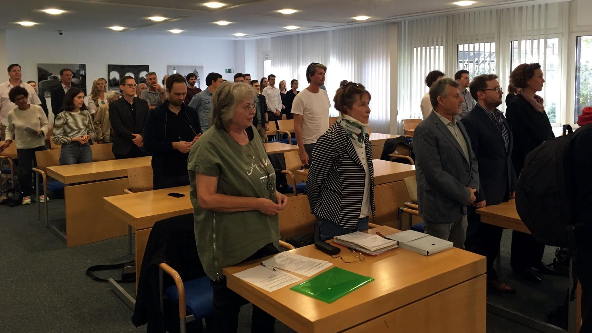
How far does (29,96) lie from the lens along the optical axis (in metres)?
8.17

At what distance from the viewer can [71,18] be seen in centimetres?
995

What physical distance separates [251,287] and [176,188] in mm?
2169

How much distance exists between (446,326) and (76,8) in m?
8.53

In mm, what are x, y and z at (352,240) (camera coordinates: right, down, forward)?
(290, 380, 2566)

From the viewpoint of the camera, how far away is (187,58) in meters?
15.2

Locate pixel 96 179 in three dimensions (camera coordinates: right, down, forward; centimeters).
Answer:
(-201, 13, 504)

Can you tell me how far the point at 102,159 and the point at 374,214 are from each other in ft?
13.5

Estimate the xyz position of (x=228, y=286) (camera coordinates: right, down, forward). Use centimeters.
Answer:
(-30, 54, 224)

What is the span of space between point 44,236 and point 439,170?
446cm

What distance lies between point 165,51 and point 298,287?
45.2 ft

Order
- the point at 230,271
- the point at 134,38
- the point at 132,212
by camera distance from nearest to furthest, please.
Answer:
the point at 230,271 → the point at 132,212 → the point at 134,38

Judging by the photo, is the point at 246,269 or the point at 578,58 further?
the point at 578,58

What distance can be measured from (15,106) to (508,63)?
345 inches

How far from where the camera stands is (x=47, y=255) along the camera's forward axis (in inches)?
194

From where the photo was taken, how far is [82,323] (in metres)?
3.46

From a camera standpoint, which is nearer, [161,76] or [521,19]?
[521,19]

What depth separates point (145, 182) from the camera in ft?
14.4

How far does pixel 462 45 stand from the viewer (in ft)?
33.8

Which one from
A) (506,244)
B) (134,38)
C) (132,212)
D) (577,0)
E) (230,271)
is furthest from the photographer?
(134,38)

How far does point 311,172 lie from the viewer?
2.95 metres

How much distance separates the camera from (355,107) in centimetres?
288

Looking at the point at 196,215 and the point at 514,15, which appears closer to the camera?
the point at 196,215
